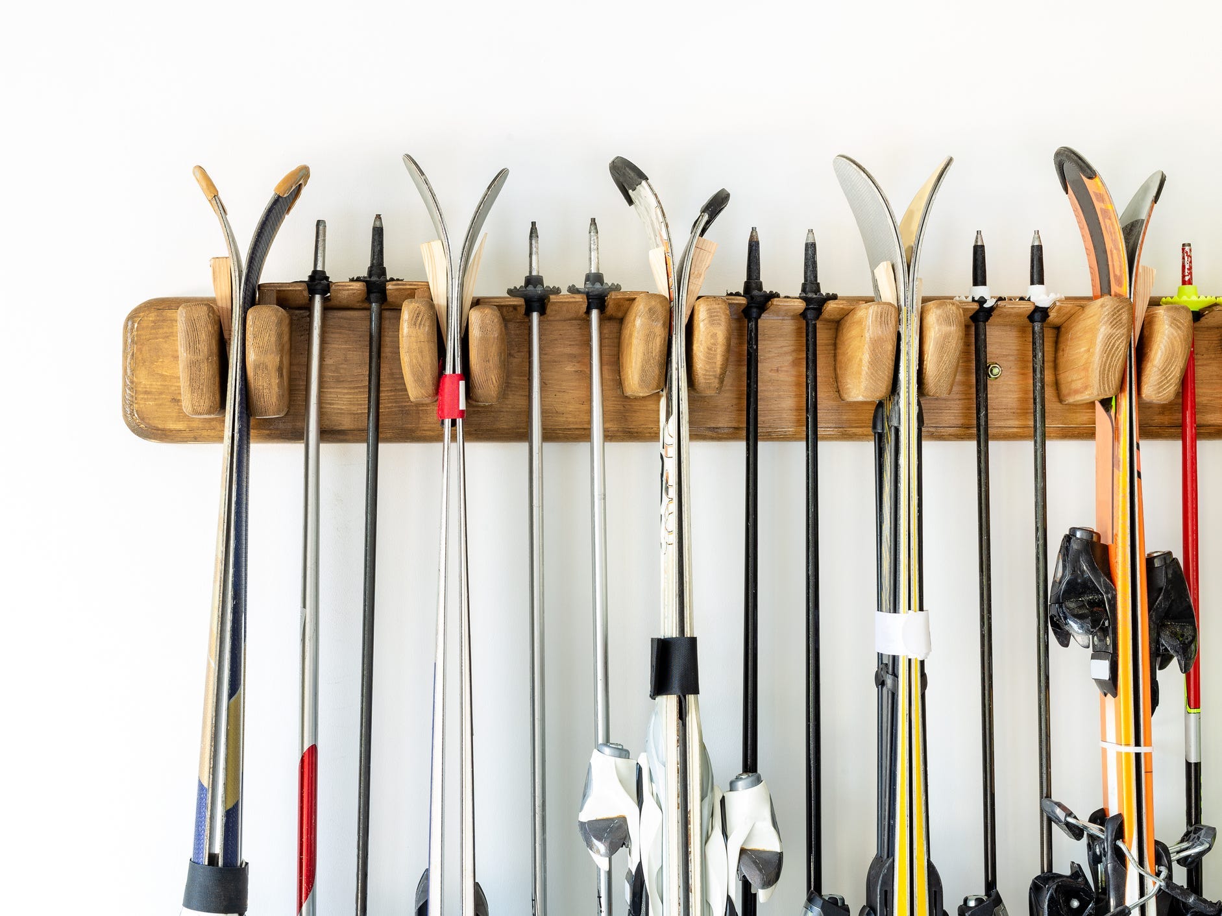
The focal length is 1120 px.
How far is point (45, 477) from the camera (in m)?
1.227
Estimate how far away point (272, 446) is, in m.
1.233
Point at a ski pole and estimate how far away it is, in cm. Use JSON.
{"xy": [1041, 538], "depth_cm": 119.8}
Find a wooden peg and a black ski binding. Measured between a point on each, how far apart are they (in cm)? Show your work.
Wooden peg: pixel (267, 361), depth: about 112.3 cm
Black ski binding: pixel (1086, 602), depth: about 117.8 cm
Gap in the image plane: about 88.1 cm
Depth gap = 117.8 - 112.3 = 5.5 cm
Straight-line distance = sqrt(gap in the image plane^2 + depth gap^2) = sqrt(88.1^2 + 5.5^2) = 88.3 cm
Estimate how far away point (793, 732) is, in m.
1.247
